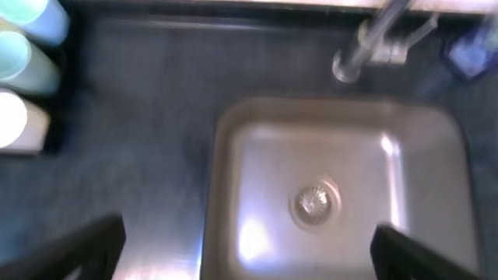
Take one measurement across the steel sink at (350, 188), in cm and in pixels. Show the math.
True size ≈ 41.0 cm
Edges: (209, 188), (469, 188)
Apparent size = 469 − 209 = 260 px
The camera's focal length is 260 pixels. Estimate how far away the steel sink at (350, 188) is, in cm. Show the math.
Depth = focal length × true size / apparent size = 260 × 41.0 / 260 = 41.0 cm
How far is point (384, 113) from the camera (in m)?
0.443
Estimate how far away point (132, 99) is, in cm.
42.2
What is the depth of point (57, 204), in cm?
39.1
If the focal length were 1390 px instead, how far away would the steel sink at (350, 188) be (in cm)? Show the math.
Depth = focal length × true size / apparent size = 1390 × 41.0 / 260 = 219.2 cm
